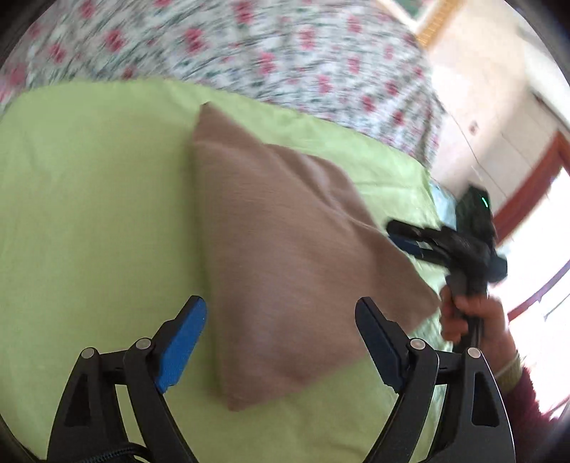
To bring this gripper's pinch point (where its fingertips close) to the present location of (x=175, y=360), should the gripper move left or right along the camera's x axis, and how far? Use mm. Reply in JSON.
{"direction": "left", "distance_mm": 42}

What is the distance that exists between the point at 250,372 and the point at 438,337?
30.9 cm

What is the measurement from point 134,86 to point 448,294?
54.6 cm

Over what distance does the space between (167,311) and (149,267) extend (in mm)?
41

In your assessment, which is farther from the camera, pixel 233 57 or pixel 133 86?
pixel 233 57

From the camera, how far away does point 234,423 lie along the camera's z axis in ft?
0.393

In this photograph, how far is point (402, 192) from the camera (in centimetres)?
50.4

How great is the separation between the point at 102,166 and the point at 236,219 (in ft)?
0.612

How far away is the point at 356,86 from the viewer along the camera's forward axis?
1.356 feet

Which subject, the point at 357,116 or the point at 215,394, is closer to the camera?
the point at 215,394

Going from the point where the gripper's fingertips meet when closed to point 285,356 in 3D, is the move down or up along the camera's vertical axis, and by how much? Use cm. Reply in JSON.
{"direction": "down", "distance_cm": 5.7}

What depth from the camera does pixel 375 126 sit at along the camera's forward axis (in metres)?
0.511

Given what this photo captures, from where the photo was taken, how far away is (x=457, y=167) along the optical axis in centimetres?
114.5

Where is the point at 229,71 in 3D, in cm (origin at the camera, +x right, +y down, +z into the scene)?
(-9.2, -30.4, 30.4)

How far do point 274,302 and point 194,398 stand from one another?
100 mm

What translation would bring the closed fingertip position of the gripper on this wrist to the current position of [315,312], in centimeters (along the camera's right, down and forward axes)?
(3.1, 2.9, 5.1)

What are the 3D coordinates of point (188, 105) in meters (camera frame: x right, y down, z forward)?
(-0.146, -0.211, 0.279)

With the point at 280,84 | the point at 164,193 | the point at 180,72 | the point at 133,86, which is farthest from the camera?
the point at 280,84

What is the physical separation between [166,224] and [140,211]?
3.2 centimetres

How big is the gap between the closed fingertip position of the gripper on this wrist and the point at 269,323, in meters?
0.040

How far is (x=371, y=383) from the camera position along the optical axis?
183 millimetres

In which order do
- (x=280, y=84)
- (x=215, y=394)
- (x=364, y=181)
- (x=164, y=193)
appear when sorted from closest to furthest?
(x=215, y=394) → (x=164, y=193) → (x=280, y=84) → (x=364, y=181)

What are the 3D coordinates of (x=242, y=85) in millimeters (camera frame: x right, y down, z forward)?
(-72, -289, 334)

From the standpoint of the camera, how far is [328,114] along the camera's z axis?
441 mm

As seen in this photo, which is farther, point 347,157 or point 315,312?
point 347,157

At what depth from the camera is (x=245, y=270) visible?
0.167 meters

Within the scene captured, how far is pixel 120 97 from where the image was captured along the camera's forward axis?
219 millimetres
